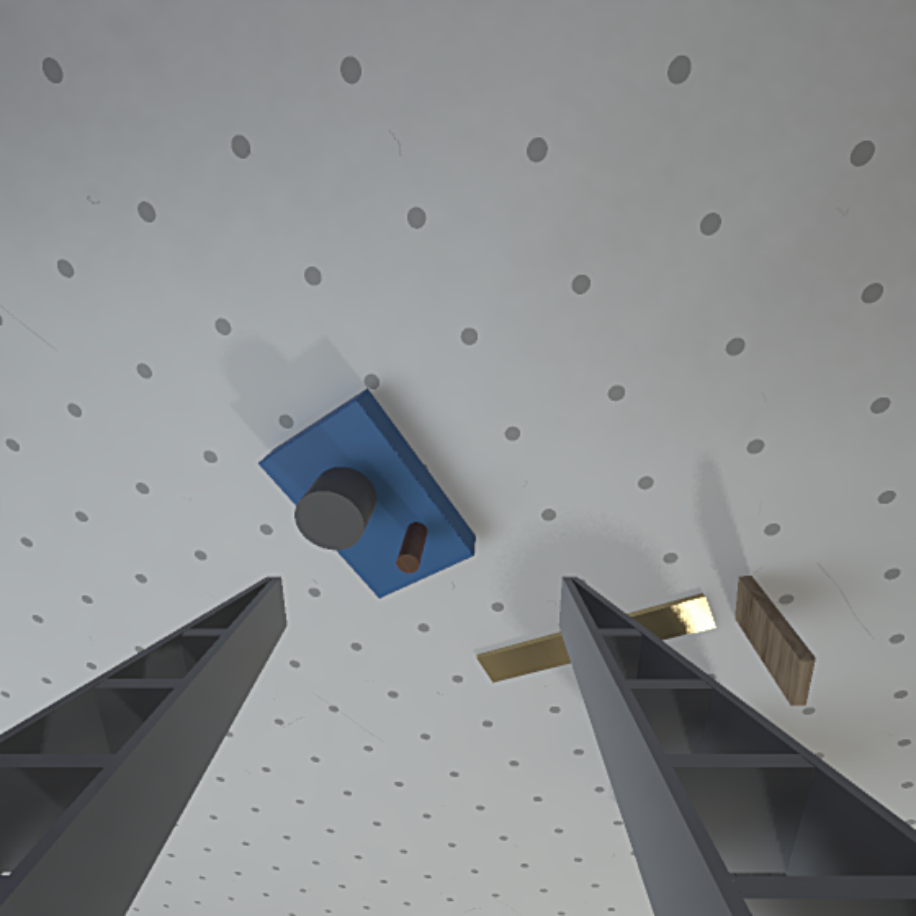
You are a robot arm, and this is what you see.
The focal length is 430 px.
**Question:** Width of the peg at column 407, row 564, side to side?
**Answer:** Around 0.4 inches.

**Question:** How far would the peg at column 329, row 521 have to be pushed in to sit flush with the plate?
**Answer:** Around 0.9 inches.

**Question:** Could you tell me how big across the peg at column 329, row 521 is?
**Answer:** Around 1.2 inches.

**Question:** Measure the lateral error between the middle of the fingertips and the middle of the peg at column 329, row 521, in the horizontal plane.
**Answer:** Around 2.5 inches.

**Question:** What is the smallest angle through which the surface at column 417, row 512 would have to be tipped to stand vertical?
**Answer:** Around 90 degrees.

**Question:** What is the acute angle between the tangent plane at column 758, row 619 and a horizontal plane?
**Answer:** Around 89 degrees.

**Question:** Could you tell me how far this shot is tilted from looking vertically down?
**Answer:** Around 26 degrees.

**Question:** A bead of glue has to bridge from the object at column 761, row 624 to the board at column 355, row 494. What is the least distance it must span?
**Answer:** Around 5.5 inches.

